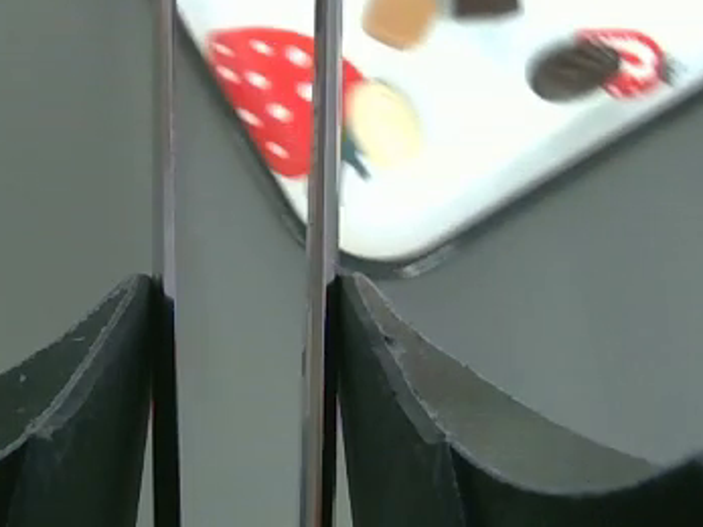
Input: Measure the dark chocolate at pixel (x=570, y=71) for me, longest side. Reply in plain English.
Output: The span of the dark chocolate at pixel (x=570, y=71) along its longest direction is 37 millimetres.
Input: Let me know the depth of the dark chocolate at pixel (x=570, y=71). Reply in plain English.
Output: Looking through the camera, the dark chocolate at pixel (x=570, y=71) is about 327 millimetres away.
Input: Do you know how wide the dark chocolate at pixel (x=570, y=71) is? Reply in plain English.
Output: The span of the dark chocolate at pixel (x=570, y=71) from edge to edge is 23 millimetres.
